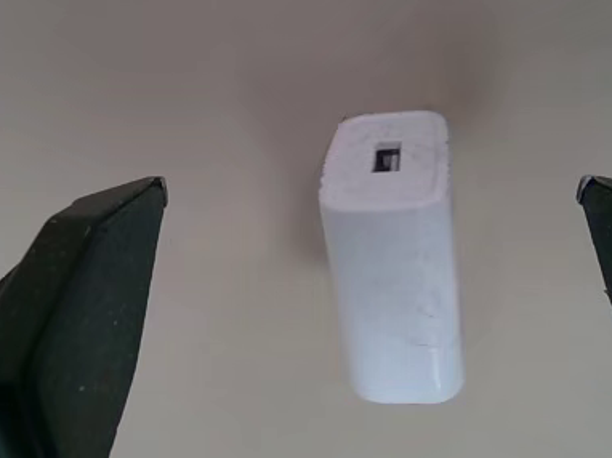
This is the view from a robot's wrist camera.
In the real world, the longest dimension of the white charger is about 5 cm.
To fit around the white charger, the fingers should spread 2 cm.
